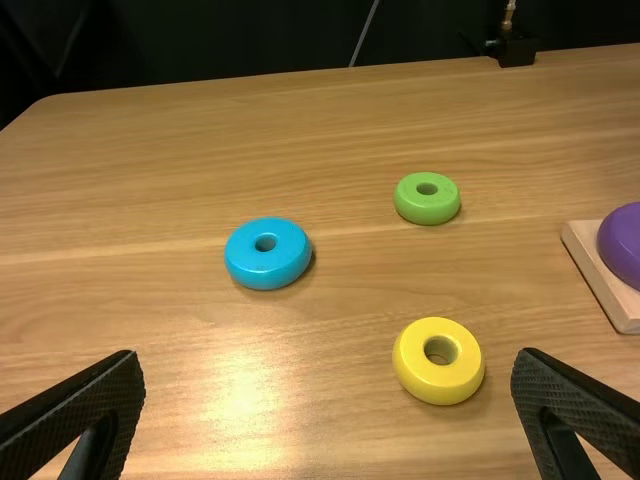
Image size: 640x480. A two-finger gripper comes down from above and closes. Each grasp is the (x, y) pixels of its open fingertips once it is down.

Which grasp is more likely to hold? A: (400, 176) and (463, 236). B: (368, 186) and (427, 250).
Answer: A

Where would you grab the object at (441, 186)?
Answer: [[380, 199], [472, 209]]

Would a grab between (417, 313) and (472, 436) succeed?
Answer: Yes

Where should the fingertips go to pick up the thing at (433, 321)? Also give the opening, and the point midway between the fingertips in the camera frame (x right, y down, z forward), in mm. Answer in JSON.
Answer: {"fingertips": [[376, 348], [500, 390]], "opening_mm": 69, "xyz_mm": [62, 73, 217]}

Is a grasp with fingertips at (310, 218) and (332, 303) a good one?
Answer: No

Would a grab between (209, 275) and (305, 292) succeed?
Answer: No

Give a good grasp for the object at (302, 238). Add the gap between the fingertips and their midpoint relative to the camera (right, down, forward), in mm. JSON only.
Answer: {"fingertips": [[213, 273], [323, 246]], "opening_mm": 82, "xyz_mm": [-40, 16, 288]}

